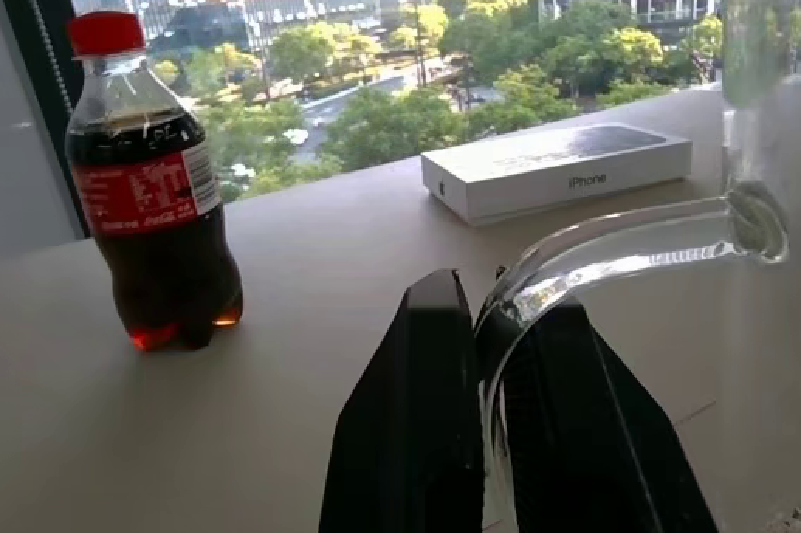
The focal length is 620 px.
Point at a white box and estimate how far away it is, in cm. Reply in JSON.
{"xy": [488, 180], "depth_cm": 39.8}
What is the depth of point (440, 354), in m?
0.070
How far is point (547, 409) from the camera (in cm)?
6.6
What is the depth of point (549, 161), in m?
0.417
